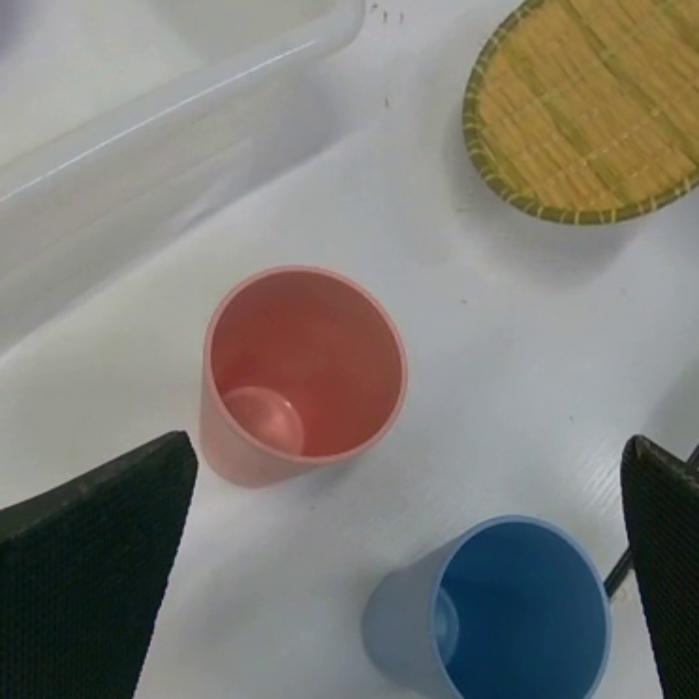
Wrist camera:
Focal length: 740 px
Would the bamboo plate seen at (609,93) have to move rightward in the picture to reach its centre?
No.
Counting the blue cup seen at (493,624) and the pink cup seen at (305,365), how many lie further right in the image than the pink cup seen at (305,365): none or one?
One.
Discarding the one that sits higher in the picture, which of the blue cup seen at (493,624) or the pink cup seen at (305,365) is kept?
The blue cup.
Of the two ends of the x-interval covering the blue cup seen at (493,624) and the pink cup seen at (305,365), which, left or right, is set by the pink cup seen at (305,365)?
Left.
